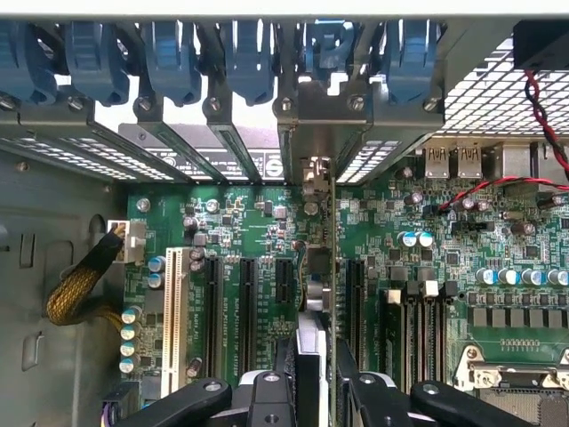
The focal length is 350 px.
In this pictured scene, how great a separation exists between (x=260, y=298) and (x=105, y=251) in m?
0.090

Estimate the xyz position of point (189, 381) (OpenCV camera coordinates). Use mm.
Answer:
(-54, 94, 201)

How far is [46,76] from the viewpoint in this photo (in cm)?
9.5

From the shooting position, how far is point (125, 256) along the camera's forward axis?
0.186m

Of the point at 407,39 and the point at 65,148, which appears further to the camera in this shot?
the point at 65,148

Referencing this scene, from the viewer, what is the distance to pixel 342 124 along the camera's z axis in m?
0.099

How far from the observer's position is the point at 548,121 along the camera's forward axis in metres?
0.151

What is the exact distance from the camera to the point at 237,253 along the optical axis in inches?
8.18

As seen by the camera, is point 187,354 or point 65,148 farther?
point 187,354

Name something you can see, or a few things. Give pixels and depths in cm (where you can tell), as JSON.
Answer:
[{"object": "gpu", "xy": [318, 268]}, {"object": "blue retention clips", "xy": [250, 53], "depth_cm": 8.5}]

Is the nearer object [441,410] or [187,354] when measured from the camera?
[441,410]

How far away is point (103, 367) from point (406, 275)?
7.14 inches

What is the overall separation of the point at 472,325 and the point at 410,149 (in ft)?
0.426

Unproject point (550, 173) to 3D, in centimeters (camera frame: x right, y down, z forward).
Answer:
(13.6, -2.3, 17.6)

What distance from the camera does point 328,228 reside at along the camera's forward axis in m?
0.205

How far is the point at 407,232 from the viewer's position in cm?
20.0

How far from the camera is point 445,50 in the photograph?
9.4 cm

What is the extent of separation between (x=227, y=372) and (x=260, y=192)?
107 mm
